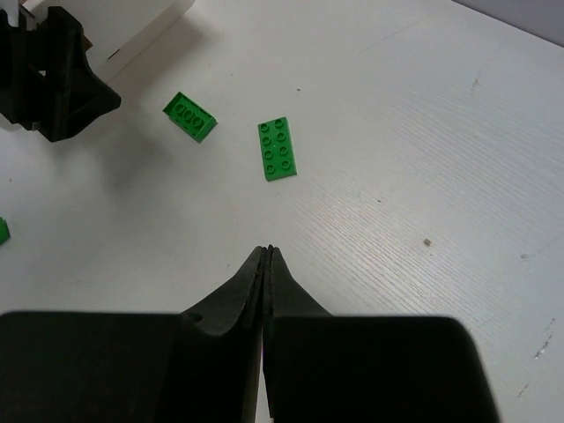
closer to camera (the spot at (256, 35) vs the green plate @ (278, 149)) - The green plate @ (278, 149).
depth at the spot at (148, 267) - 0.371 metres.
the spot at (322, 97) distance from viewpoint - 0.365 metres.
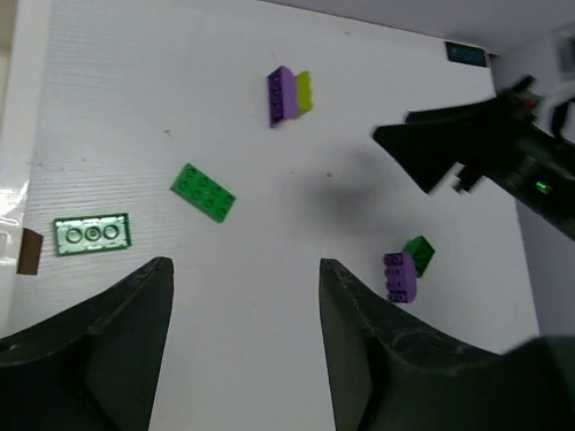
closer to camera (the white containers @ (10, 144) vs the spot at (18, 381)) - The spot at (18, 381).
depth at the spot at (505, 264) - 0.735 metres.
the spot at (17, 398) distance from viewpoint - 0.054 metres.
